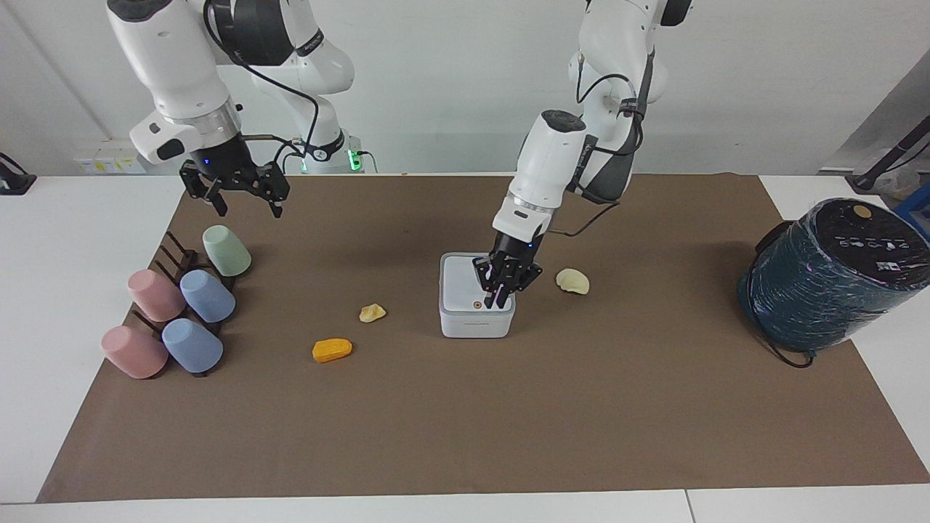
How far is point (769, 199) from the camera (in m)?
1.220
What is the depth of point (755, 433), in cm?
85.3
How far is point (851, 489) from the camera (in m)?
0.806
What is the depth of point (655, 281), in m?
1.049
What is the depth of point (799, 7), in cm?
154.0
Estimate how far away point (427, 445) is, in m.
0.826
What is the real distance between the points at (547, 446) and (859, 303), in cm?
61.2
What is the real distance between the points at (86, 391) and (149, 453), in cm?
19.8
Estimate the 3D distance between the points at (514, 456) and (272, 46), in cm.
76.0
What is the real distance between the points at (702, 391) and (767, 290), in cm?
25.3
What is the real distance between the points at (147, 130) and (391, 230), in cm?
61.0
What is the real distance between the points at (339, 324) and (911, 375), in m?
1.219
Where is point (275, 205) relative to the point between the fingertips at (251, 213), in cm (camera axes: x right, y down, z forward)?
5.1, -0.9, -2.4
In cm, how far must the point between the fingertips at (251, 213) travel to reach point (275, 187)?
10.0
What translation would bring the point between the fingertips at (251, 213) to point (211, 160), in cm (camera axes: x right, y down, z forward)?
1.1, -5.8, -13.6
